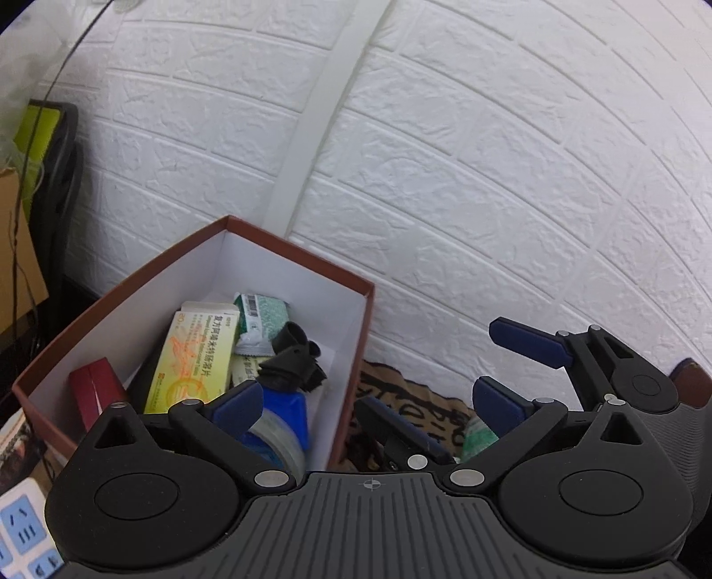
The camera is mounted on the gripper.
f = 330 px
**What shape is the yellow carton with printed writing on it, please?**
The yellow carton is rectangular.

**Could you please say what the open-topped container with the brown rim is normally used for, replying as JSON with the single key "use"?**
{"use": "holding and storing small items"}

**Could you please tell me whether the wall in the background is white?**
Yes, the wall in the background is white.

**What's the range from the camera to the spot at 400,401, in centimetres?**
38.4 cm

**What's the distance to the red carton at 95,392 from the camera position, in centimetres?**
14.7 cm

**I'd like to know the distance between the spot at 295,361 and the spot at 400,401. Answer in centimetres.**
17.4 cm

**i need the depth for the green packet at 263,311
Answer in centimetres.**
32.7 cm

